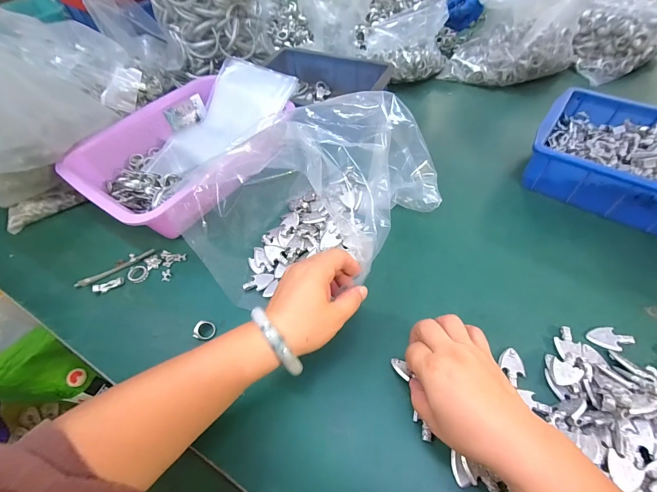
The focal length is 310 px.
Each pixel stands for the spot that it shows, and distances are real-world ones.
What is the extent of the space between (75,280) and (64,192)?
0.526ft

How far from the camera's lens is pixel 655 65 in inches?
24.49

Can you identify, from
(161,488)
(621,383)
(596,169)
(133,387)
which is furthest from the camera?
(161,488)

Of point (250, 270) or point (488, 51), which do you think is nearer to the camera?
point (250, 270)

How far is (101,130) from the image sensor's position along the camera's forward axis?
49.2cm

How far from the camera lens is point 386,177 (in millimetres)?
430

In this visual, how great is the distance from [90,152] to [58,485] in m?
0.448

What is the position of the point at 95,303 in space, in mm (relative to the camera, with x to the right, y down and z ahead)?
(-292, 72, 390)

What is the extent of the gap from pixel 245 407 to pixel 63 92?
482 mm

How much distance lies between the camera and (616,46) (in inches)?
23.36

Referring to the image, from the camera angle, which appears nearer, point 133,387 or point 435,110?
point 133,387

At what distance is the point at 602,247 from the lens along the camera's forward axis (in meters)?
0.392

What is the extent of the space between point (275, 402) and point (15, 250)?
44.4cm

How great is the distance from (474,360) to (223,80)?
22.55 inches

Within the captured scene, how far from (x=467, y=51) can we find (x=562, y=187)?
39.8 centimetres

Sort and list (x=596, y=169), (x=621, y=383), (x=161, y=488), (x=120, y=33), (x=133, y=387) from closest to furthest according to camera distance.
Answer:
(x=133, y=387) → (x=621, y=383) → (x=596, y=169) → (x=120, y=33) → (x=161, y=488)

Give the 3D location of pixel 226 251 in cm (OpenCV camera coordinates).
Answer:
(-12.6, 0.6, 38.3)

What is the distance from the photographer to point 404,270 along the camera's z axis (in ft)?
1.315

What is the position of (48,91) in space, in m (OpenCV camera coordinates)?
(-0.366, -0.202, 0.406)

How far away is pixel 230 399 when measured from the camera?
25.2 centimetres

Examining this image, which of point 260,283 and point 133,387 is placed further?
point 260,283

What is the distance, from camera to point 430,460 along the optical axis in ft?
0.913

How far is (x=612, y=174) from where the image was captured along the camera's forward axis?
15.02 inches
